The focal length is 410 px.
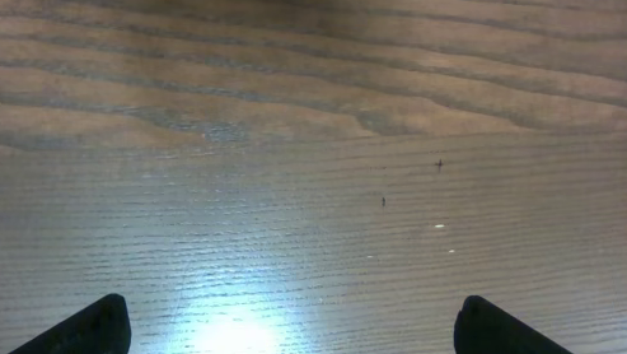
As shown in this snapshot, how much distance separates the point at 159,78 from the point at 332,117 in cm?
8.8

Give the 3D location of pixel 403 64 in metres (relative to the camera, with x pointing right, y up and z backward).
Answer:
(0.048, 0.060, -0.222)

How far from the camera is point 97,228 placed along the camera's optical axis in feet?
0.64

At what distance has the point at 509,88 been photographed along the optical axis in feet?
0.79

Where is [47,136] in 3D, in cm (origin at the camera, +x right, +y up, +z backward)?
(-12.3, 1.9, -18.3)

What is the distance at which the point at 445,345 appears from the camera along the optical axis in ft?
0.84

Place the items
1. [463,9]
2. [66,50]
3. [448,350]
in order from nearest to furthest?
[66,50], [463,9], [448,350]

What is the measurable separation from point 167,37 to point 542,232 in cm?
24.2

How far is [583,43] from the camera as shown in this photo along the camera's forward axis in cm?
24.8

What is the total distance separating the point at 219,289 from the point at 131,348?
0.175ft

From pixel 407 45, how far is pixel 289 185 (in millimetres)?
97

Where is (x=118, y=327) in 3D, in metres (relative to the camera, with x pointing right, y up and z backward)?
(-0.045, -0.034, -0.092)

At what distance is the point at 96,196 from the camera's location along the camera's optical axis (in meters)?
0.19

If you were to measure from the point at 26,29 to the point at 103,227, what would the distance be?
9.6 cm

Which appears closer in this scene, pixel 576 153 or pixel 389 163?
pixel 389 163

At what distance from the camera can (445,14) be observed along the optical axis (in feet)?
0.73

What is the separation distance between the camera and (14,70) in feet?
0.57

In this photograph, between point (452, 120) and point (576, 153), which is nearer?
point (452, 120)

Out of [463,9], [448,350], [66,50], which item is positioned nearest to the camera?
[66,50]

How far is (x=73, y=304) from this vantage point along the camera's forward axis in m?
0.20

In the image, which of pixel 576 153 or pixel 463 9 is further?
pixel 576 153

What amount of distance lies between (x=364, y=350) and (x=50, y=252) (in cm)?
17.6

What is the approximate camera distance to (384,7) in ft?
0.70
